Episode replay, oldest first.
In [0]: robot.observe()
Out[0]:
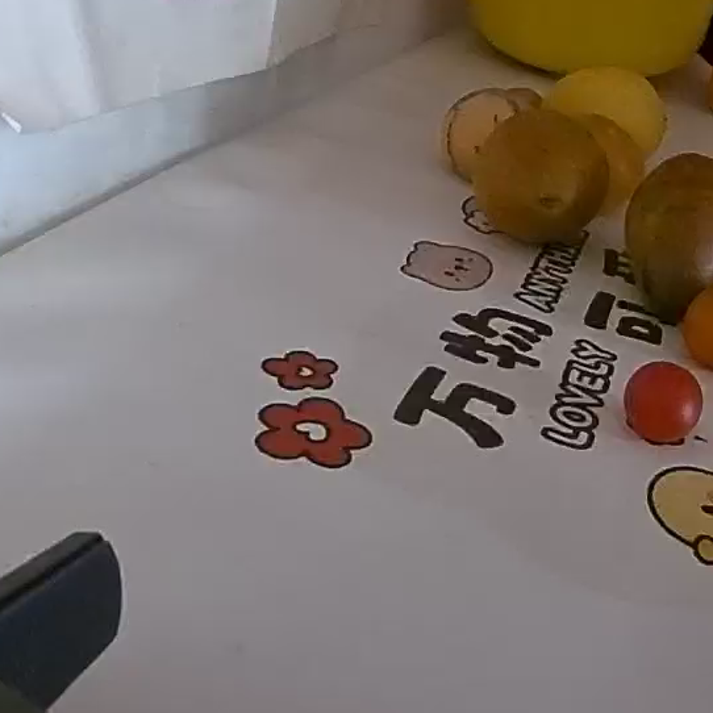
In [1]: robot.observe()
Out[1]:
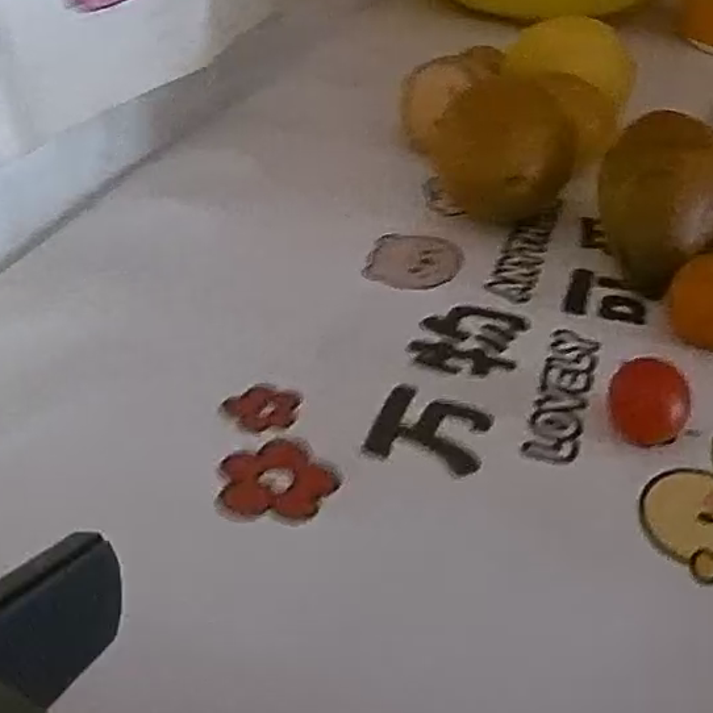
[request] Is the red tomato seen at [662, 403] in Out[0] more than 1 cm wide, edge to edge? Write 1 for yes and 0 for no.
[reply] 1
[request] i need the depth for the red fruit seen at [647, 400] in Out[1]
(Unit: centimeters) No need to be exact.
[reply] 26
